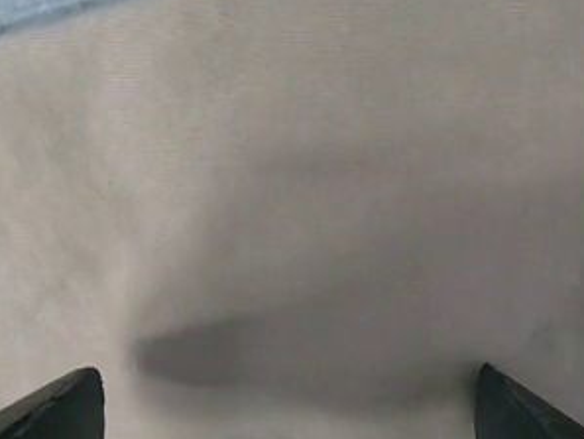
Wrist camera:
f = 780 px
Range to pixel x=309, y=241? Round it. Reply in plain English. Answer: In this image, the depth of pixel x=309, y=241 is roughly 0.15 m.
Please tell me the depth of pixel x=38, y=233 as seen from the camera. Round it. Reply in plain English. Answer: Seen from the camera, pixel x=38, y=233 lies at a depth of 0.16 m.
Need depth of pixel x=175, y=209 from the camera. Round it. Reply in plain English. Answer: The distance between the lens and pixel x=175, y=209 is 0.15 m.
Estimate how far from the lens pixel x=510, y=245 is. Round it. Reply in plain English. Answer: Pixel x=510, y=245 lies at roughly 0.14 m from the camera.
I want to know how far pixel x=290, y=254 is from the camera. Round it. Reply in plain English. Answer: The camera sees pixel x=290, y=254 at a depth of 0.15 m.
Looking at this photo, what's the depth of pixel x=368, y=339? Round it. Reply in plain English. Answer: The depth of pixel x=368, y=339 is 0.15 m.
